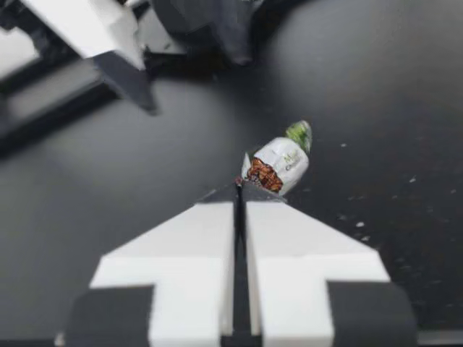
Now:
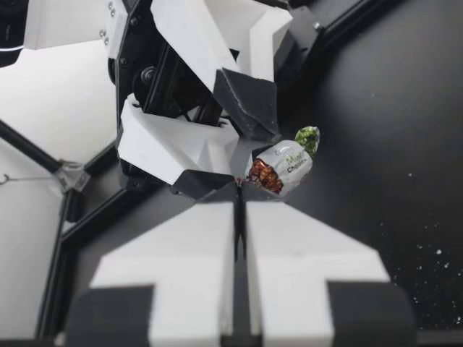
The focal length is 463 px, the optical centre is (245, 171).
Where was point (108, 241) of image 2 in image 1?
[11, 168]
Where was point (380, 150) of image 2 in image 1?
[318, 116]
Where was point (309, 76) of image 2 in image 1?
[258, 29]
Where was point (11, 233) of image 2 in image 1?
out of view
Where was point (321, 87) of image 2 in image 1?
[268, 43]
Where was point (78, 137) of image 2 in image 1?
out of view
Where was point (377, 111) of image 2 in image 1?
[321, 77]
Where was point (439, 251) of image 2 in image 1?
[359, 224]
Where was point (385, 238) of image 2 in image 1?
[309, 204]
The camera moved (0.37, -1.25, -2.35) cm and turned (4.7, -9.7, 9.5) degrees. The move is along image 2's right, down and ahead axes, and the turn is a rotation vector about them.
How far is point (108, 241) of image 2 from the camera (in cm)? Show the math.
Same point in image 1: (11, 168)
Lens distortion: small
Without the rotation = (11, 168) rotated by (-4.7, 9.7, -9.5) degrees = (107, 235)
Shift in y = 235 − 241 = -6 px, too small to triangulate
Depth ≈ 66.6 cm
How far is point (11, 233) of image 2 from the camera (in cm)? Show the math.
Same point in image 1: out of view, so can't triangulate
Depth ≈ 69.4 cm
